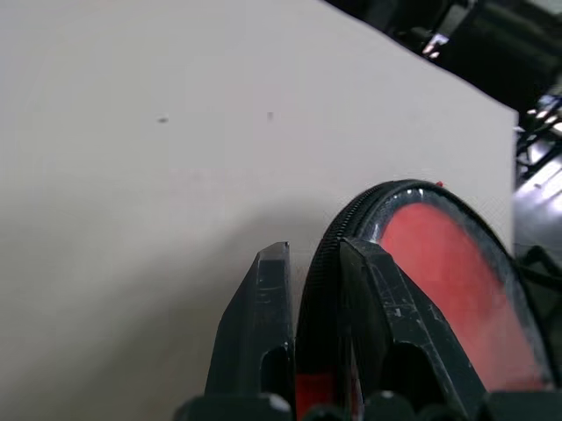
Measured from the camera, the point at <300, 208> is 206 millimeters away.
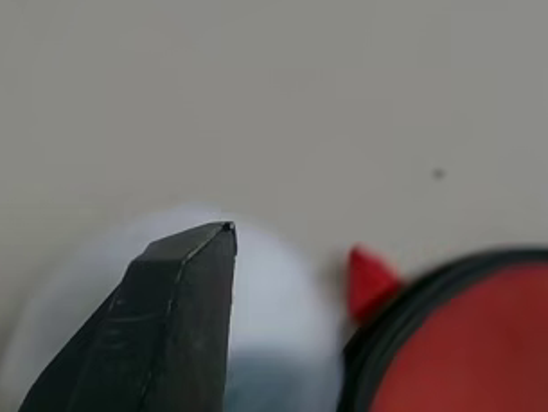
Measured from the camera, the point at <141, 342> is 70 millimeters away.
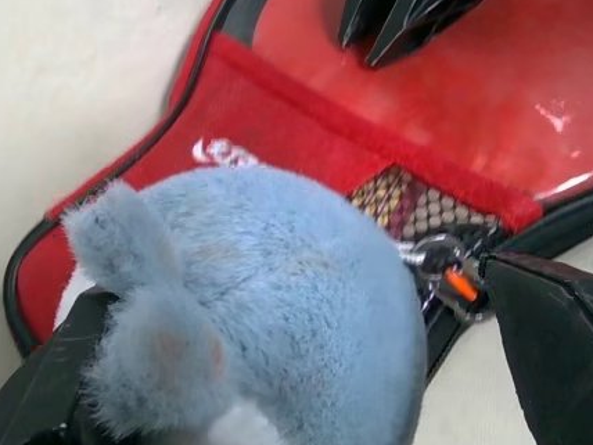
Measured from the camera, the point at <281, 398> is 75 millimeters away.
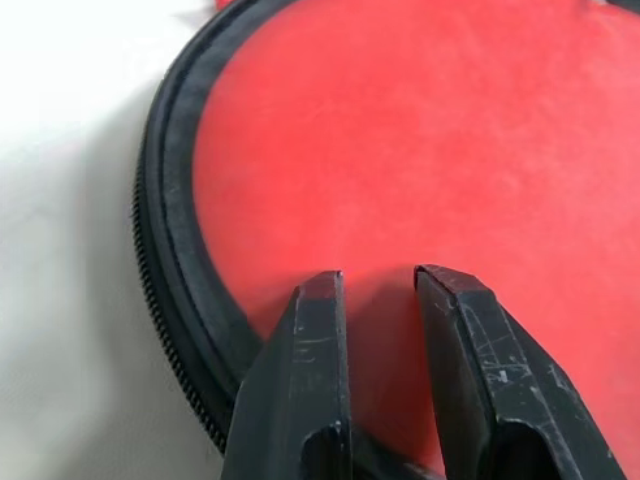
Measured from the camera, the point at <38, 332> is 116 millimeters away.
